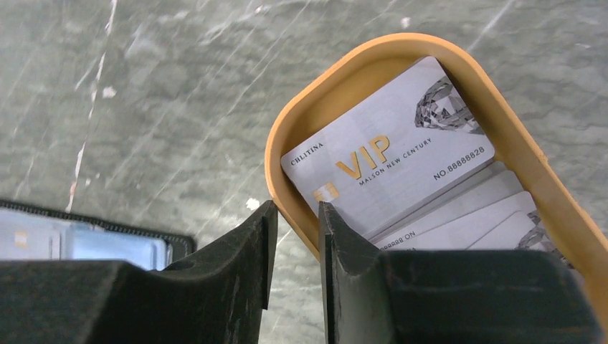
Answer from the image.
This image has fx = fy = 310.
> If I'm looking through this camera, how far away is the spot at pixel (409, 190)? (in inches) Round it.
~6 in
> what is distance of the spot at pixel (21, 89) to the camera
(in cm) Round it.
~20 cm
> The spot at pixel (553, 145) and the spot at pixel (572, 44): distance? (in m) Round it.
~0.05 m
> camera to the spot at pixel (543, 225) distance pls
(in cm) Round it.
~14 cm
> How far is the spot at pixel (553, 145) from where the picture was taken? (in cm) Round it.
~16 cm
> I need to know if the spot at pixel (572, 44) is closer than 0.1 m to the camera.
No
